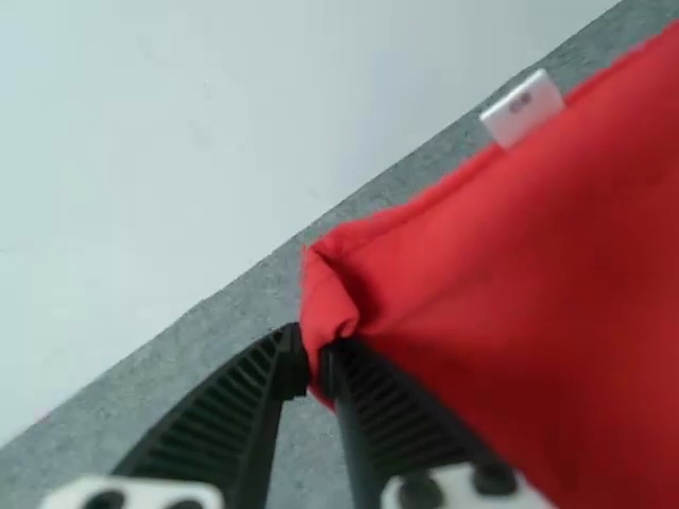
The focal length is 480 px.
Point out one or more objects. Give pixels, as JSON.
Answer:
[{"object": "white label", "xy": [522, 107]}, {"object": "red cloth", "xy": [499, 277]}]

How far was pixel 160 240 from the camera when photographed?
0.451m

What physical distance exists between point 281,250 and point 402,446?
39.8 cm

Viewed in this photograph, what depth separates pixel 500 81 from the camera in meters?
0.485

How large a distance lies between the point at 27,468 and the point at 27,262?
201 mm

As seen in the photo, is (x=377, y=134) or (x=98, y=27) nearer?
(x=98, y=27)

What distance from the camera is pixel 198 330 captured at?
0.460 meters

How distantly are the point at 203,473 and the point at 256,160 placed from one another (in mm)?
387

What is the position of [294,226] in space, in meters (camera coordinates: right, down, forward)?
(-0.045, -0.031, 0.499)

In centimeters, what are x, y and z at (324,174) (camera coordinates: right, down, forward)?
(-1.3, -8.3, 48.2)

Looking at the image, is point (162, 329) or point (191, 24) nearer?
point (191, 24)

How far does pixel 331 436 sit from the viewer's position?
337mm

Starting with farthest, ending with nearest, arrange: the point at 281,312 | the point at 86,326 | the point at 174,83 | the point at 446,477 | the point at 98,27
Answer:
the point at 86,326
the point at 281,312
the point at 174,83
the point at 98,27
the point at 446,477

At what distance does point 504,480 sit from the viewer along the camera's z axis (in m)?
0.074

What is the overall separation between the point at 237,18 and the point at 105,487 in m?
0.371

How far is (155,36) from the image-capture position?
1.163 feet

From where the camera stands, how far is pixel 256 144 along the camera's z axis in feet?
1.420

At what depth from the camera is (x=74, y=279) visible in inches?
17.31
